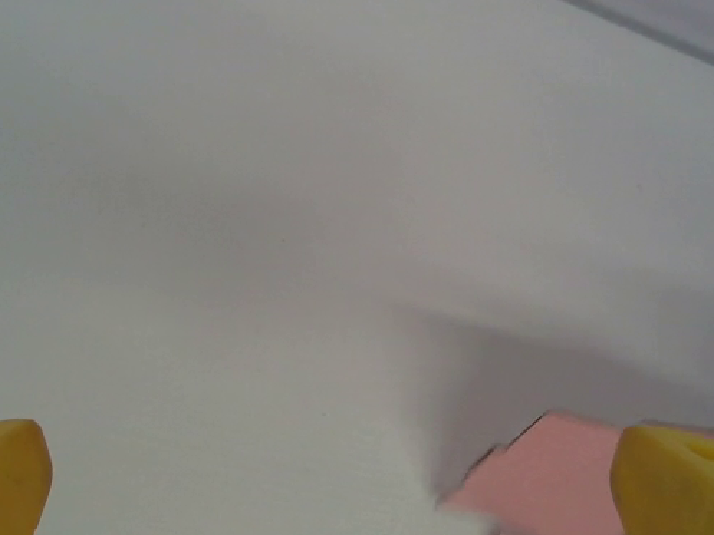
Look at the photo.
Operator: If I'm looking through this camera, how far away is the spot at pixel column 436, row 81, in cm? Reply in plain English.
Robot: Depth: 39.9 cm.
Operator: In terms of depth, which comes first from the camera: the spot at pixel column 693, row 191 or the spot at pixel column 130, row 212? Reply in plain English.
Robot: It looks like the spot at pixel column 130, row 212 is nearer.
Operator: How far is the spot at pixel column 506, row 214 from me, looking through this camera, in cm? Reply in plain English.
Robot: Roughly 38.0 cm.
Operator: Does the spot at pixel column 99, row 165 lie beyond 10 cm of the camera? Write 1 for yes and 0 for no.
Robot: 1
